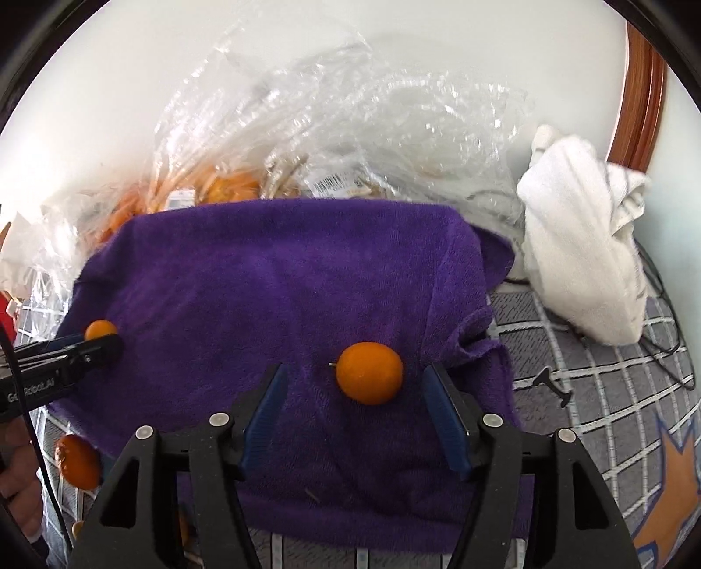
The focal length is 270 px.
### Estimate the width of the orange seen at x=368, y=368: is it above 2 centimeters? Reply YES or NO.
YES

### Up or down in the image: which way must the white cloth seen at x=565, y=267 move to reach the orange seen at x=368, y=368?
down

### Does the white cloth seen at x=565, y=267 need to be pushed right or left to be horizontally centred in the photo?
left

### Taking the white cloth seen at x=565, y=267 as reference, does the orange seen at x=368, y=368 lie to the right or left of it in the picture?
left

